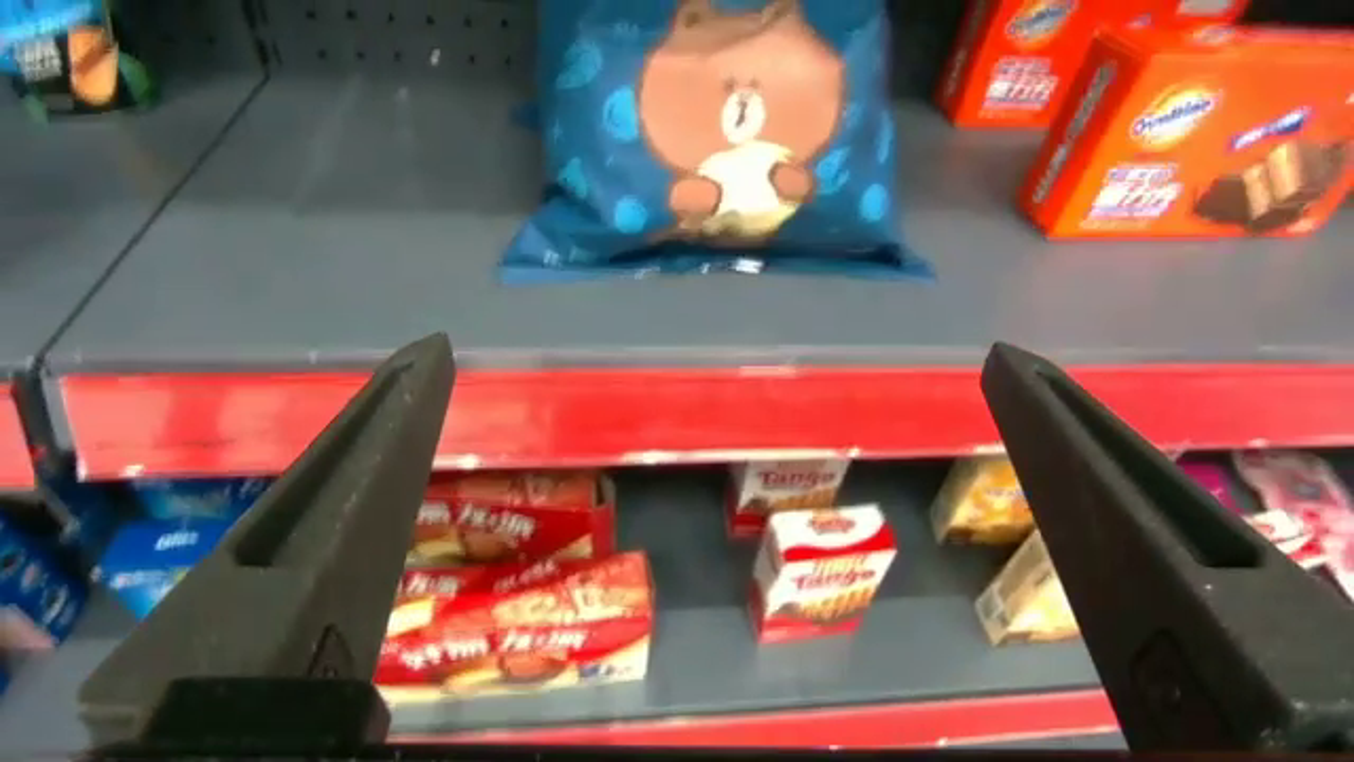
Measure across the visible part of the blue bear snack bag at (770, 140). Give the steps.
True size ≈ 17.0 cm
Edge pixels: (544, 140), (893, 140)
Apparent size = 893 - 544 = 349 px
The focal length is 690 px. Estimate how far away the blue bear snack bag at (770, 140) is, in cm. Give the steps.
Distance = focal length × true size / apparent size = 690 × 17.0 / 349 = 33.6 cm
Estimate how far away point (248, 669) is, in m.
0.06
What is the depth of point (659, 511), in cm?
73.3
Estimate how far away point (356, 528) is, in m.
0.08
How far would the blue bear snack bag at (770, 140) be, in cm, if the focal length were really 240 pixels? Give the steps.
Distance = focal length × true size / apparent size = 240 × 17.0 / 349 = 11.7 cm
